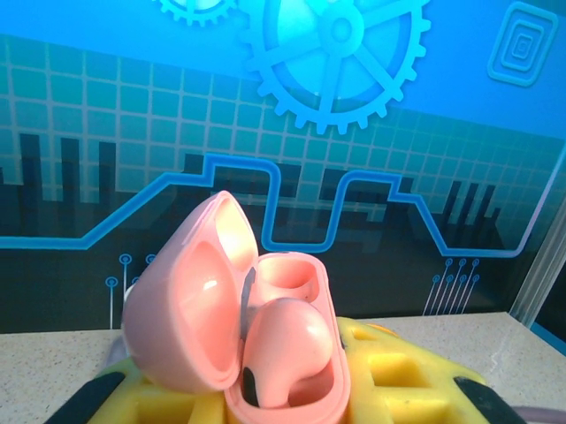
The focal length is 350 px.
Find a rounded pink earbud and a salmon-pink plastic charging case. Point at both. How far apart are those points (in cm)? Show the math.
Rounded pink earbud: pixel (287, 349), depth ≈ 5.5 cm
Salmon-pink plastic charging case: pixel (181, 309), depth ≈ 5.4 cm
Gap across the image ≈ 1.8 cm
Depth gap = 5.5 - 5.4 = 0.1 cm
Straight-line distance = sqrt(gap across the image^2 + depth gap^2) = sqrt(1.8^2 + 0.1^2) = 1.8 cm
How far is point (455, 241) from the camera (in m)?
0.691
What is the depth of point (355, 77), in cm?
50.9
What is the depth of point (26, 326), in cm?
50.0
